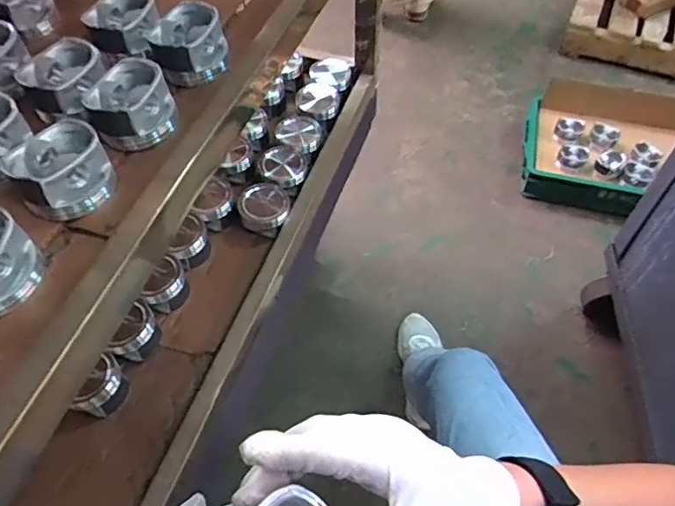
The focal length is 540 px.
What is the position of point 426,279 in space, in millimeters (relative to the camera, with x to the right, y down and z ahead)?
(229, 69, 1374)

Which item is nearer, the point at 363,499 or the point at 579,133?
the point at 363,499

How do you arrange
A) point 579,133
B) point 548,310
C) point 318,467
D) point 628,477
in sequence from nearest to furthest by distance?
point 318,467 → point 628,477 → point 548,310 → point 579,133

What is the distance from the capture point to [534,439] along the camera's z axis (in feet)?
2.146

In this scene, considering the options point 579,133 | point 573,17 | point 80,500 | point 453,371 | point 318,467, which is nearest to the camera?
point 318,467

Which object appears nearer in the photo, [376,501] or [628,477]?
[376,501]

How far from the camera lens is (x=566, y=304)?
52.82 inches

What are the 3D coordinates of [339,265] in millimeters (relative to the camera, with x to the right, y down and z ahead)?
(7, 34, 1483)

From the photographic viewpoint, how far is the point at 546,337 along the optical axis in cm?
130.7

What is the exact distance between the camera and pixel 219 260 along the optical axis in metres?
0.798

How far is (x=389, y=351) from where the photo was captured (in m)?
1.259

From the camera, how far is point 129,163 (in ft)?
1.658

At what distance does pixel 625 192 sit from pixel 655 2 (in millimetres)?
560

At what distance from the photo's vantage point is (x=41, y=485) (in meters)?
0.639

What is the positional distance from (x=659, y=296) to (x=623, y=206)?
21.93 inches

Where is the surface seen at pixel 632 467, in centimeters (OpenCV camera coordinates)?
(21.2, 15.5, 37.7)

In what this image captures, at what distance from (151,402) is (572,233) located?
1261mm

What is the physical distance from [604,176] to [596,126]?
0.161 m

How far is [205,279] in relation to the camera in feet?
2.573

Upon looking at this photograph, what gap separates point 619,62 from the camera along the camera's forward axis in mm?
1799

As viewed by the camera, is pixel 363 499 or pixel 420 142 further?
pixel 420 142

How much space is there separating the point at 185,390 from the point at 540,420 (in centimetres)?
91.1

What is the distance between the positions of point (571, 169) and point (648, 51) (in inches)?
20.72
